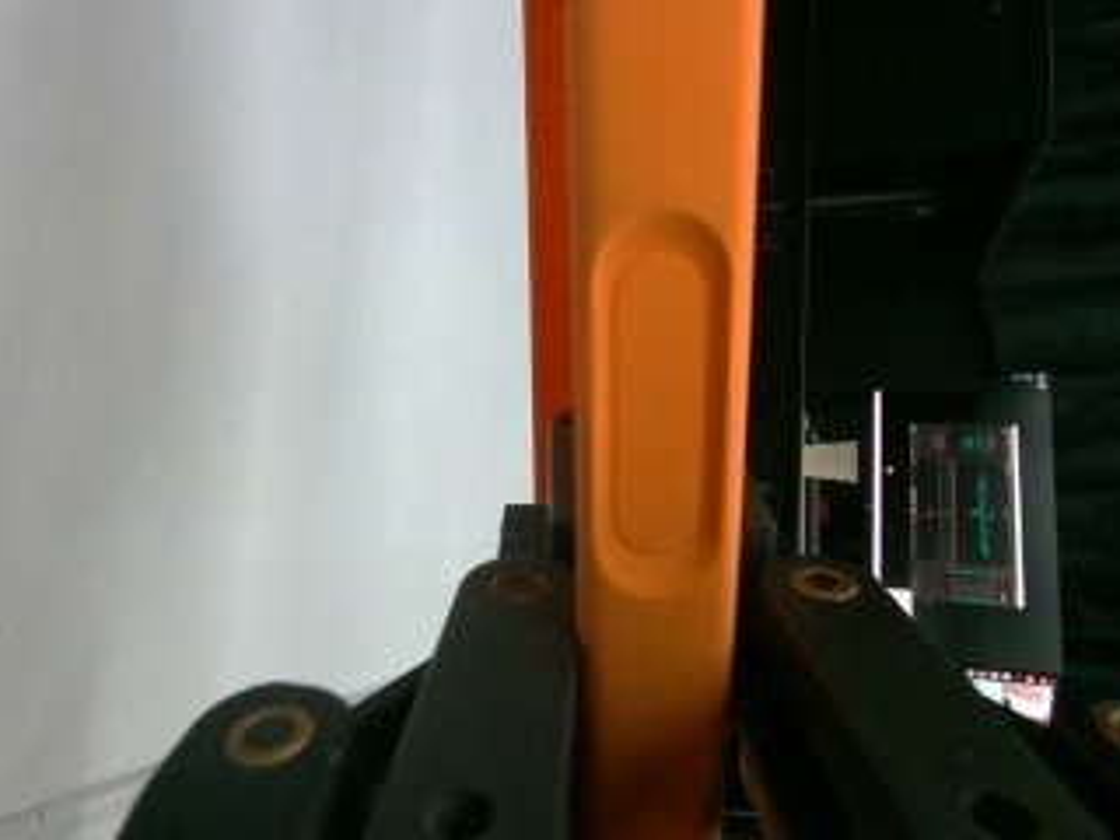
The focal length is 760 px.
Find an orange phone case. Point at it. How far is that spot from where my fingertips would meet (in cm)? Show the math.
Where the fingertips would meet: pixel (625, 463), depth ≈ 11.2 cm
Orange phone case: pixel (663, 57), depth ≈ 4.9 cm
Forward = object depth - fingertip depth = 4.9 - 11.2 = -6.3 cm
Right of the fingertips ≈ -0.3 cm
Down from the fingertips ≈ -3.0 cm
Distance = √(forward² + right² + down²) = √((-6.3)² + (-0.3)² + (-3.0)²) = 7.0 cm
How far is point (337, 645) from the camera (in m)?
0.251
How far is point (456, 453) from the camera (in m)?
0.330
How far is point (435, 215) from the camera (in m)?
0.312
